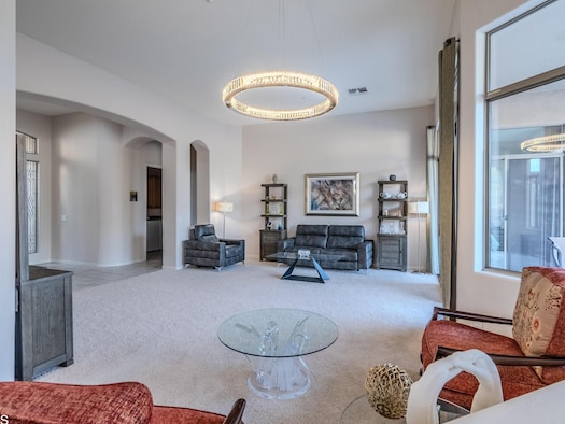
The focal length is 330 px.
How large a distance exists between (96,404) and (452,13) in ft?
15.1

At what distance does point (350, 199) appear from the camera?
7.54m

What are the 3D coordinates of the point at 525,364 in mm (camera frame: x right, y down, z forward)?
(1199, 751, 1635)

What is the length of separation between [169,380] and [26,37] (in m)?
4.54

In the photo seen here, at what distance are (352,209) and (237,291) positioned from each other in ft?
11.8

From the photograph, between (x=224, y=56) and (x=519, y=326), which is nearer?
(x=519, y=326)

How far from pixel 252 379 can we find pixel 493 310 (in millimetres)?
2040

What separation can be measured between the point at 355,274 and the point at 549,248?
3416 mm

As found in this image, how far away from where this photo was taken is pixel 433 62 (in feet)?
16.2

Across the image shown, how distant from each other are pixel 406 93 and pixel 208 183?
468 centimetres

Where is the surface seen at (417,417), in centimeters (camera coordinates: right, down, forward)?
(39, 60, 96)

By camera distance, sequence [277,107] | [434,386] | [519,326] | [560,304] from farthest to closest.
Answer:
[277,107] → [519,326] → [560,304] → [434,386]

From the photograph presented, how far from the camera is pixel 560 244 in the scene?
120 inches

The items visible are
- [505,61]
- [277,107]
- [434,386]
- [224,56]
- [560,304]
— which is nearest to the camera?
[434,386]

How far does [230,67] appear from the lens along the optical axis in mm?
5057

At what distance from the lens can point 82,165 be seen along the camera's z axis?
723cm

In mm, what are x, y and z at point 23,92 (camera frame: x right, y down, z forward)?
(-3300, -1526, 4059)

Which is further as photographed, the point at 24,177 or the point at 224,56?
the point at 224,56

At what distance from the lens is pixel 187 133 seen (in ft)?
23.2

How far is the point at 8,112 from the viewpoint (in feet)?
6.78

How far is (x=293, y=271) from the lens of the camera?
21.4ft

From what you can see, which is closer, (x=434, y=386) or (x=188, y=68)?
(x=434, y=386)

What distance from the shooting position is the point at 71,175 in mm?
7372
